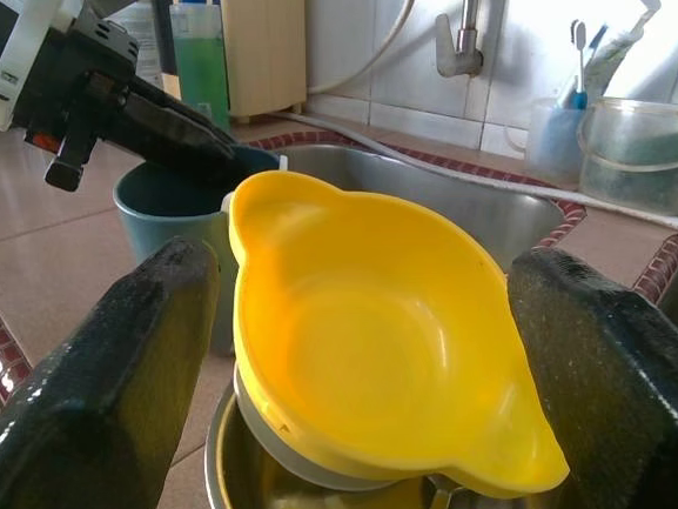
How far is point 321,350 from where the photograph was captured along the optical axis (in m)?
0.19

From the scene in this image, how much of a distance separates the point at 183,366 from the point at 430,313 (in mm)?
140

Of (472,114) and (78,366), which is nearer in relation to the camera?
(78,366)

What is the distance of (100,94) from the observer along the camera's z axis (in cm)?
20.1

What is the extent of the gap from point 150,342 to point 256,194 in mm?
130

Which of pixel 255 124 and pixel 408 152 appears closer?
pixel 408 152

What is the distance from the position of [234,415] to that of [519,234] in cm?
42.6

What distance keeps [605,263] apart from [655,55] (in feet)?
0.85

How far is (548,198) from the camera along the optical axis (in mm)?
493

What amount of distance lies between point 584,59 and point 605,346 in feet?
1.54

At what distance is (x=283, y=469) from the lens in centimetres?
19.5

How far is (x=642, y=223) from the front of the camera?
430mm

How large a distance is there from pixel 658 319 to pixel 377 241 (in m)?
0.14

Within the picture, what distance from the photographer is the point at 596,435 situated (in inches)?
2.80

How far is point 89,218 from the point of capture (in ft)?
1.38

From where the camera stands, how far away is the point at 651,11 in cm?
40.2

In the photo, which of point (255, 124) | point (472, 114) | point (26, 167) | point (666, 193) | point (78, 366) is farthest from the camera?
point (255, 124)

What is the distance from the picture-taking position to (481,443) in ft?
0.53

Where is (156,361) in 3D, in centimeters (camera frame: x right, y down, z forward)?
(-2.5, 1.5, 6.5)

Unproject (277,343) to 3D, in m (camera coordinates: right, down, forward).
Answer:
(-0.023, 0.034, 0.181)

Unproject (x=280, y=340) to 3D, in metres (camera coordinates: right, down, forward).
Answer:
(-0.023, 0.033, 0.183)

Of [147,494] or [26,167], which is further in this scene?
[26,167]

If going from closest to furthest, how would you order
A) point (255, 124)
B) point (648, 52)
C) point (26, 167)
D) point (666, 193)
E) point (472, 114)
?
1. point (666, 193)
2. point (648, 52)
3. point (26, 167)
4. point (472, 114)
5. point (255, 124)
